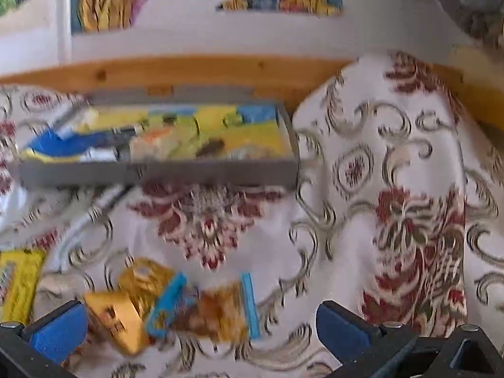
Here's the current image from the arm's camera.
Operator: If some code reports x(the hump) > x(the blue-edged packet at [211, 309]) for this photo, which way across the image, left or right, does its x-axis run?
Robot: right
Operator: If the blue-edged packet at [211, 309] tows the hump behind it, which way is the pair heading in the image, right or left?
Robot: left
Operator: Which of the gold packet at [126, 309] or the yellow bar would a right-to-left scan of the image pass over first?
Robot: the gold packet
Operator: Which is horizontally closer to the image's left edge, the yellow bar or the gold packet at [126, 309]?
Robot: the yellow bar
